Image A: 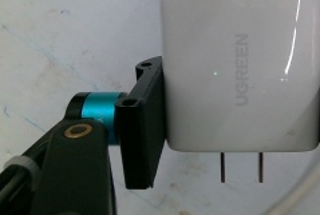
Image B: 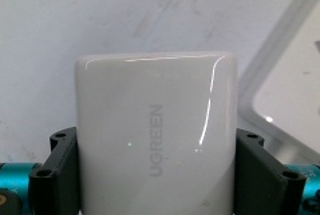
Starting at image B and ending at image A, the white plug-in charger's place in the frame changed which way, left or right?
right
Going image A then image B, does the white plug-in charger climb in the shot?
no
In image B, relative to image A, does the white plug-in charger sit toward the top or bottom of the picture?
bottom
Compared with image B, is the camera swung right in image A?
no
